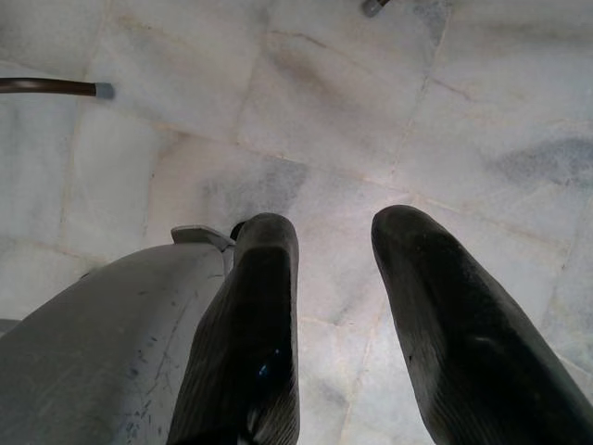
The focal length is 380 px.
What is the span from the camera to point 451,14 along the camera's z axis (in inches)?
23.55

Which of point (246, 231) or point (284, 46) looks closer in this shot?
point (246, 231)

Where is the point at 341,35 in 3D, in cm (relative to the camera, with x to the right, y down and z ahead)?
(7.4, -29.6, 60.3)

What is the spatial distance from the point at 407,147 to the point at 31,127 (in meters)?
0.629

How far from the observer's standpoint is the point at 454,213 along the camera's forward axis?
2.048 ft

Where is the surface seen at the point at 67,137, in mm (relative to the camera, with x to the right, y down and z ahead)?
(-382, -136, 625)

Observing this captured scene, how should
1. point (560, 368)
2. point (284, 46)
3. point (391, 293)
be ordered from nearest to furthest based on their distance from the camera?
1. point (560, 368)
2. point (391, 293)
3. point (284, 46)

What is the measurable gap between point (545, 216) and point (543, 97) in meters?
0.198

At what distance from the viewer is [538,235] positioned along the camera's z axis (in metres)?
0.627

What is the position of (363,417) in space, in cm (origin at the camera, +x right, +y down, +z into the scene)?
(11.7, 34.1, 64.1)

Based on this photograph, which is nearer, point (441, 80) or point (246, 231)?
point (246, 231)

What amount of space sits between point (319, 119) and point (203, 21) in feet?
0.807

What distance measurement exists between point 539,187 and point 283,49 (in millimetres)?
483

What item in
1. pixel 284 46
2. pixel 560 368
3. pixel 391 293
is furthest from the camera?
pixel 284 46

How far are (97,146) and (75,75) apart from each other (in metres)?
0.121

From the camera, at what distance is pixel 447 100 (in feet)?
2.020

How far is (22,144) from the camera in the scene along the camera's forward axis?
0.628m

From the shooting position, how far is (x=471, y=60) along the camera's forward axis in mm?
610

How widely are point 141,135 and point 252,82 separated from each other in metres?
0.204

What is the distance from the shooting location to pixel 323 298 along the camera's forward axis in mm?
633

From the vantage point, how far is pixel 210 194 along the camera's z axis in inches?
24.53

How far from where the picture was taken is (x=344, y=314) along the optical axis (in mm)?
634
